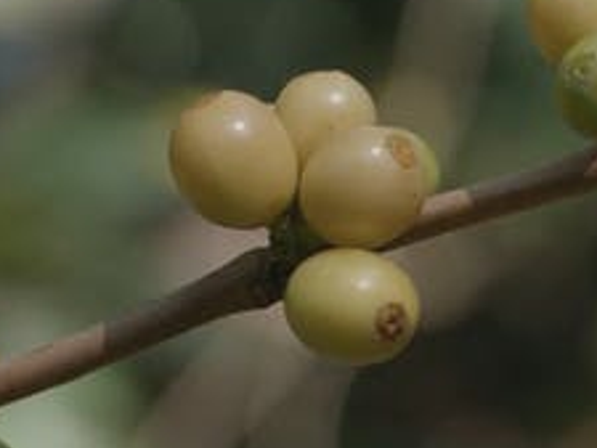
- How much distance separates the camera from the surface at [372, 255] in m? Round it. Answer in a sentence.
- Relative to the camera, the surface at [372, 255] sits at a depth of 0.41 m.
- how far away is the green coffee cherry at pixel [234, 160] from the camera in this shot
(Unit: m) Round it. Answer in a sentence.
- The z-distance from the camera to the green coffee cherry at pixel [234, 160] is 0.41 m.
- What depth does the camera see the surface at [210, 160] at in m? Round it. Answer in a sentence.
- The depth of the surface at [210, 160] is 0.41 m.
